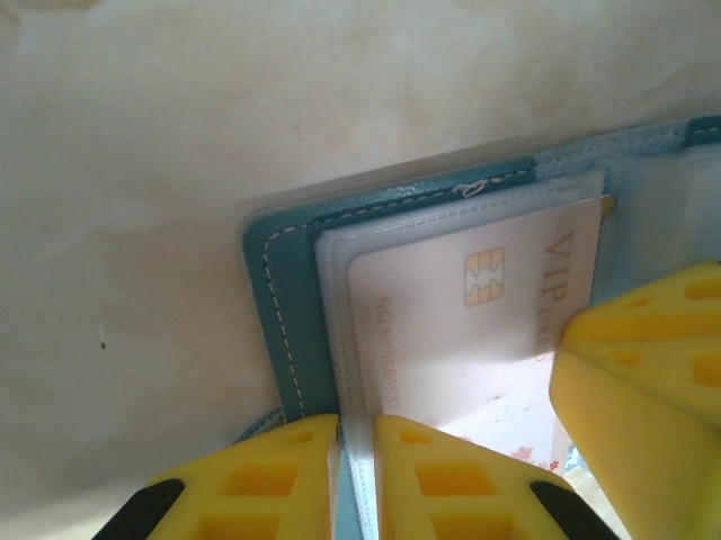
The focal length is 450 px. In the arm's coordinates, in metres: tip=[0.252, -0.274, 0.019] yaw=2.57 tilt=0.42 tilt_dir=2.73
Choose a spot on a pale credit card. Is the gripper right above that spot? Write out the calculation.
Pale credit card: at (462, 314)
Spot straight below the gripper: (356, 435)
Error right in the picture: about 0.021 m
Error up in the picture: about 0.027 m
Picture right, in the arm's axes = (cos(yaw), sin(yaw)) = (cos(2.57), sin(2.57)) = (-0.841, 0.541)
Picture up, in the arm's axes = (-sin(yaw), cos(yaw)) = (-0.541, -0.841)
Move = error right * picture right + error up * picture up = 0.021 * (-0.841, 0.541) + 0.027 * (-0.541, -0.841) = (-0.032, -0.011) m
Target = tip + move = (0.252, -0.274) + (-0.032, -0.011) = (0.220, -0.285) m
Length of the move = sqrt((-0.032)^2 + (-0.011)^2) = 0.034 m
Lined up (within 0.02 m)? 0.034 >= 0.02, so no
